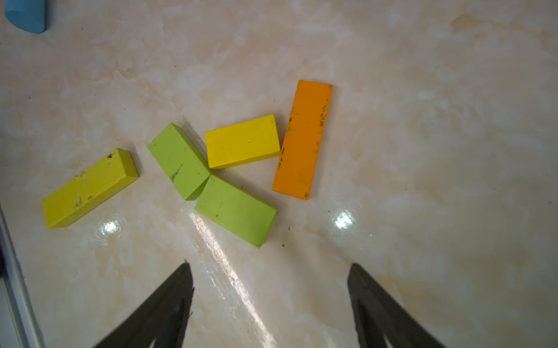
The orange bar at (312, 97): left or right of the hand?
right
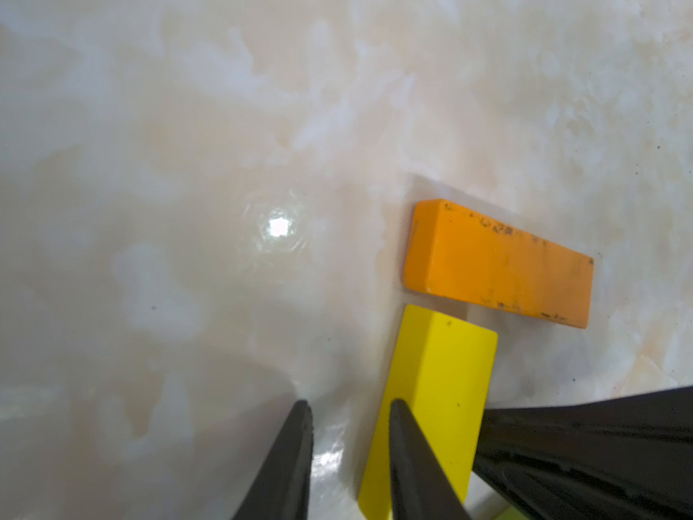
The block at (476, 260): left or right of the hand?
right
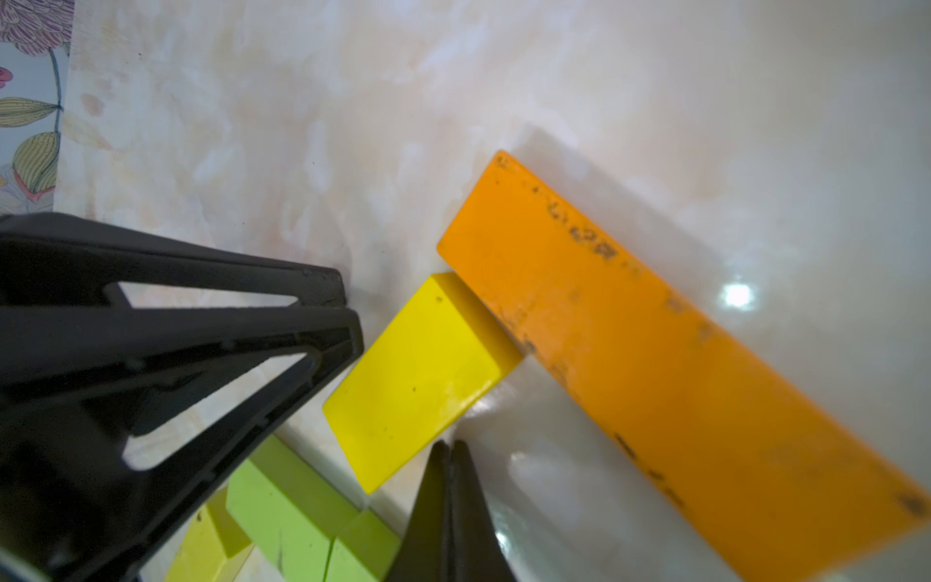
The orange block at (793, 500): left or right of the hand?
right
